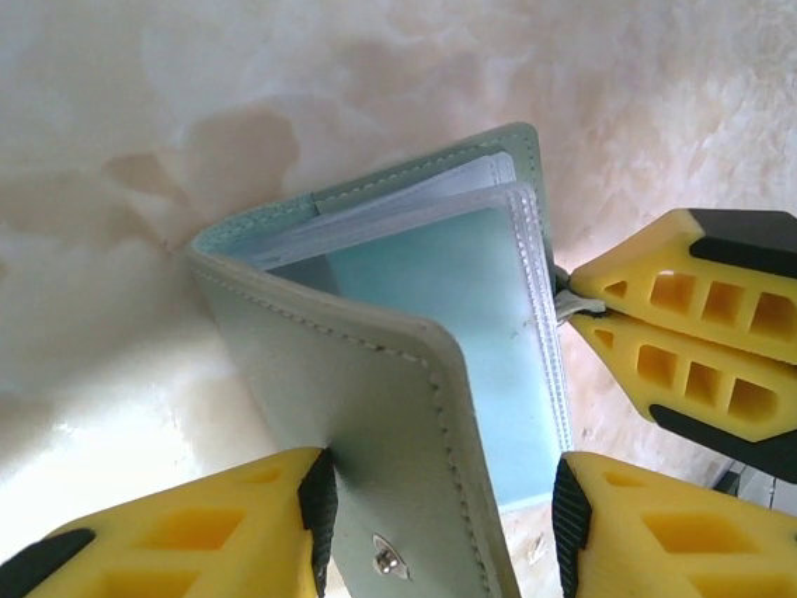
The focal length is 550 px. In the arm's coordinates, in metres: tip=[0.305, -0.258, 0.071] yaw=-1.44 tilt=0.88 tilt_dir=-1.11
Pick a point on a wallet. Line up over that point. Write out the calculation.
Wallet: pixel (459, 424)
Going straight down, the gripper lands at: (266, 386)
Offset right in the picture ≈ -0.015 m, ignoring height (the point only appears right of the landing spot because of the viewpoint)
Offset up in the picture ≈ 0.020 m, ignoring height (the point only appears below the landing spot because of the viewpoint)
Picture right, in the arm's axes = (cos(yaw), sin(yaw)) = (cos(-1.44), sin(-1.44)) = (0.130, -0.991)
Picture up, in the arm's axes = (-sin(yaw), cos(yaw)) = (0.991, 0.130)
Move = offset right · picture right + offset up · picture up = -0.015 · (0.130, -0.991) + 0.020 · (0.991, 0.130) = (0.018, 0.017) m
New position = tip + move = (0.305, -0.258) + (0.018, 0.017) = (0.323, -0.241) m
Distance to move = √(0.018² + 0.017²) = 0.025 m
Lined up already (within 0.02 m)? 0.025 ≥ 0.02, so no
